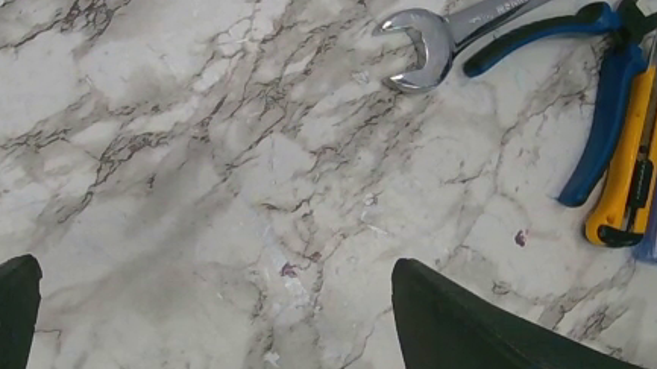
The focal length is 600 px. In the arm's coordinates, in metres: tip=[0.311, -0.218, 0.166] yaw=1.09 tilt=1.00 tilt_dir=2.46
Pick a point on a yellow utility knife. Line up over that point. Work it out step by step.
Yellow utility knife: at (616, 223)
Going straight down, the gripper lands at: (138, 265)
Error right in the image ≈ 0.289 m
Error up in the image ≈ 0.022 m
Image right, in the arm's axes = (cos(yaw), sin(yaw)) = (cos(1.09), sin(1.09)) = (0.462, 0.887)
Image up, in the arm's axes = (-sin(yaw), cos(yaw)) = (-0.887, 0.462)
Move = error right × image right + error up × image up = 0.289 × (0.462, 0.887) + 0.022 × (-0.887, 0.462) = (0.114, 0.267) m
New position = tip + move = (0.311, -0.218) + (0.114, 0.267) = (0.425, 0.049) m
Length of the move = √(0.114² + 0.267²) = 0.290 m
Lined up to begin with (within 0.02 m)? 0.290 ≥ 0.02, so no
